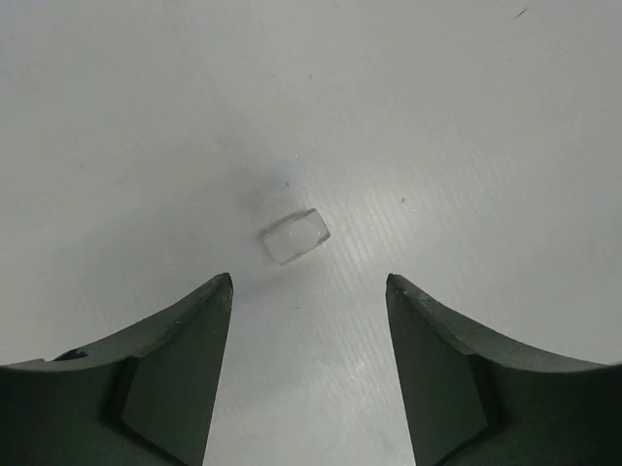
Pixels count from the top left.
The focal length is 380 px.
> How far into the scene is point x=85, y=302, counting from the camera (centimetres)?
Roughly 22.6 cm.
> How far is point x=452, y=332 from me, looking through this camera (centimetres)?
Depth: 8.9 cm.
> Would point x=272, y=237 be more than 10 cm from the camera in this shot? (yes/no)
yes
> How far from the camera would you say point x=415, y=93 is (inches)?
That's 9.9 in.
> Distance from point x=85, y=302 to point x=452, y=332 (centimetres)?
I get 21.8 cm.
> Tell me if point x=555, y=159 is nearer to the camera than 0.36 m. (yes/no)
yes
